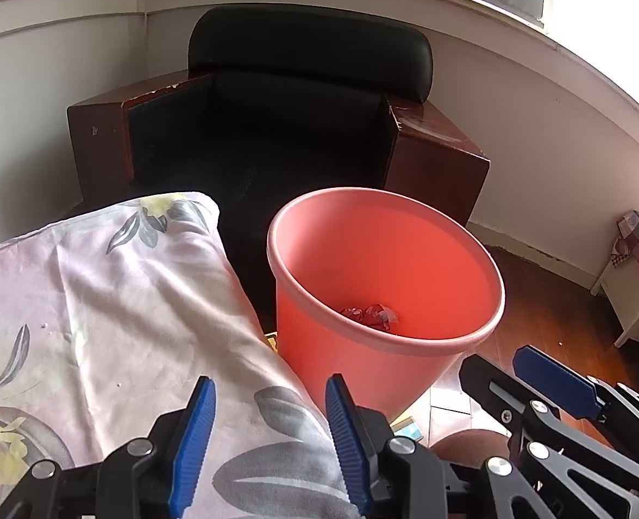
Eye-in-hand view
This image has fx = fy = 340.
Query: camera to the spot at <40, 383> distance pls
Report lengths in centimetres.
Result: 16.5 centimetres.
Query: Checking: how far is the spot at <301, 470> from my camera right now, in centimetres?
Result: 15.9 centimetres.
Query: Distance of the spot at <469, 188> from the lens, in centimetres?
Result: 56.7 centimetres.
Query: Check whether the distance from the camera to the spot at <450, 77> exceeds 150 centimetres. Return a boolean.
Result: False
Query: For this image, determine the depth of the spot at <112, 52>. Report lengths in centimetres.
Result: 95.7 centimetres.
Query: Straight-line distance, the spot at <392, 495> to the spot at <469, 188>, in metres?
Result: 0.598 metres.
